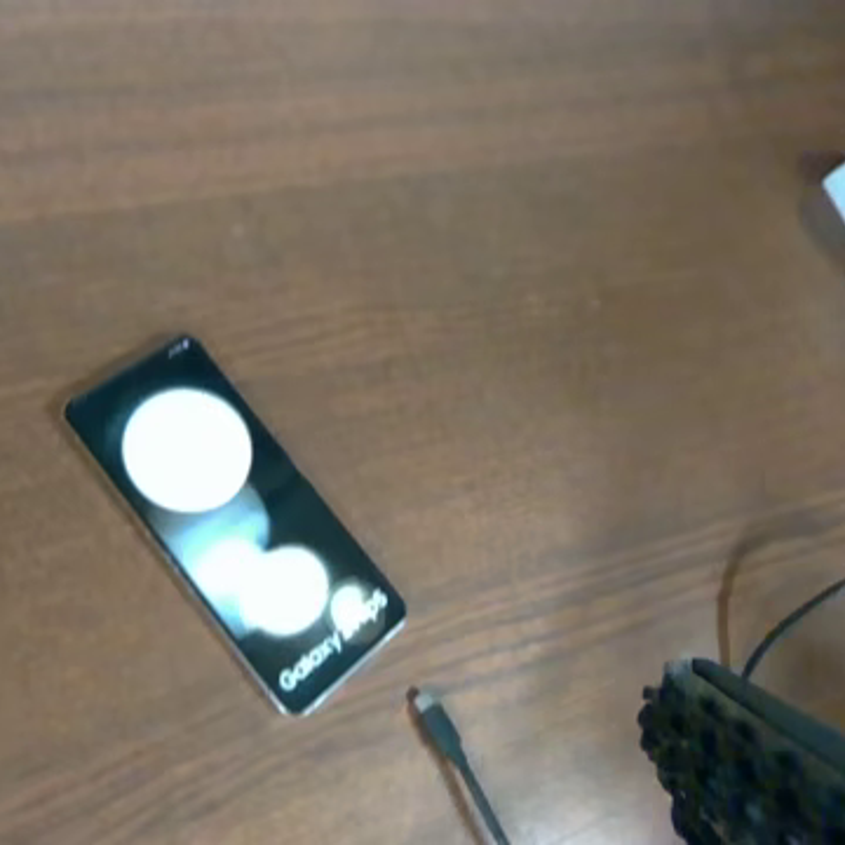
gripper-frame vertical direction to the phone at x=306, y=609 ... down
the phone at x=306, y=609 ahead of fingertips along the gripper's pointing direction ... 18.6 centimetres
